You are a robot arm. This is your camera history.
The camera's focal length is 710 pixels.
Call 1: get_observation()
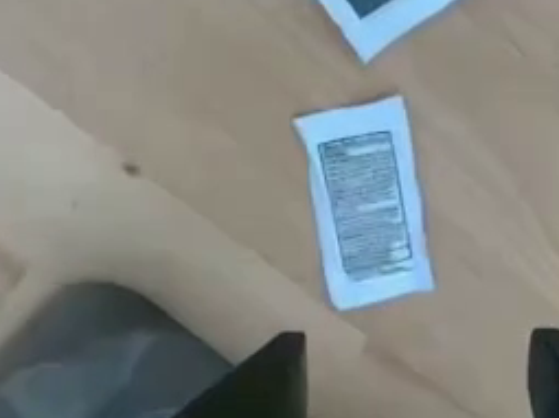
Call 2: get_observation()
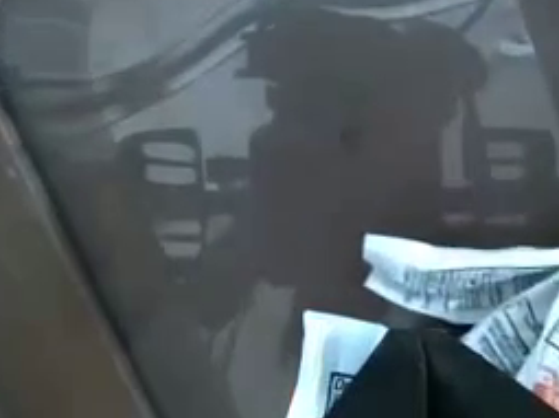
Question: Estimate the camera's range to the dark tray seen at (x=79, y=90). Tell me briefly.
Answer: Its depth is about 0.151 metres.

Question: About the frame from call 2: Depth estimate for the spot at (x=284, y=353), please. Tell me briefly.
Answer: I'd estimate 0.159 metres.

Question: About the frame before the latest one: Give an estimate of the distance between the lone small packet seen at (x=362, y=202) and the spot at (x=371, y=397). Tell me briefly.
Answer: Estimated: 0.071 metres.

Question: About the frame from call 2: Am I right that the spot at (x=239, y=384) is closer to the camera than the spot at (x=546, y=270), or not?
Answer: no

